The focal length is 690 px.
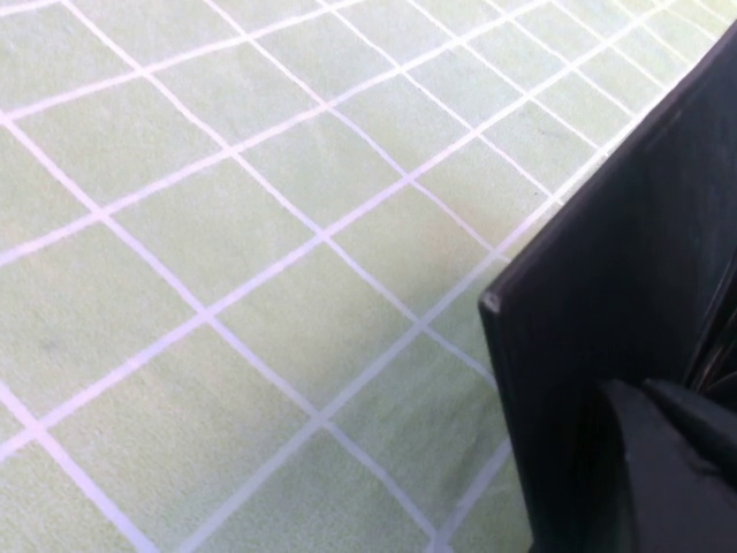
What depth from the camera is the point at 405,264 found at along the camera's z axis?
21.3 centimetres

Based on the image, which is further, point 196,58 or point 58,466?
point 196,58

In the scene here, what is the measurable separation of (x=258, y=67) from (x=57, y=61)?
0.065 metres

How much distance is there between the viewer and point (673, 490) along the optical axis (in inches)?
3.15

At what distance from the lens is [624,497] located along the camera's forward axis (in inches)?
3.10

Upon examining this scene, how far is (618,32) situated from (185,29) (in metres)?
0.242

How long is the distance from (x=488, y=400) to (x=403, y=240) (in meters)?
0.058

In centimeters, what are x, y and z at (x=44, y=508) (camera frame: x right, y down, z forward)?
(-6.2, 4.4, 13.7)

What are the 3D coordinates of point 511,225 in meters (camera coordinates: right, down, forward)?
(0.051, -0.021, 0.242)

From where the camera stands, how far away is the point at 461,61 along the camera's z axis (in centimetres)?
29.7

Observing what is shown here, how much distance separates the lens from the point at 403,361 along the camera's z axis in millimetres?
190

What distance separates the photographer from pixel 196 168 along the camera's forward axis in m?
0.205

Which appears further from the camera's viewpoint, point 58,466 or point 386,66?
point 386,66

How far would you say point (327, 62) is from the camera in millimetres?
261

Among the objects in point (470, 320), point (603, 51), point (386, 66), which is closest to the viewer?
point (470, 320)

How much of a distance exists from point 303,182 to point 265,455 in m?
0.092

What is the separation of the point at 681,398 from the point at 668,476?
0.073 ft

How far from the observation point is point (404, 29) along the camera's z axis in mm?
296

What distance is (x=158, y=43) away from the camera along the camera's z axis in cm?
23.2

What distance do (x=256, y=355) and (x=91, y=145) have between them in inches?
3.09

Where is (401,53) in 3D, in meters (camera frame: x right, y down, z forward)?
(0.015, -0.094, 0.284)

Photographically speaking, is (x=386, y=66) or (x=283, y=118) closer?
(x=283, y=118)

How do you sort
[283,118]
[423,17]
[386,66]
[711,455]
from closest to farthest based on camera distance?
[711,455], [283,118], [386,66], [423,17]
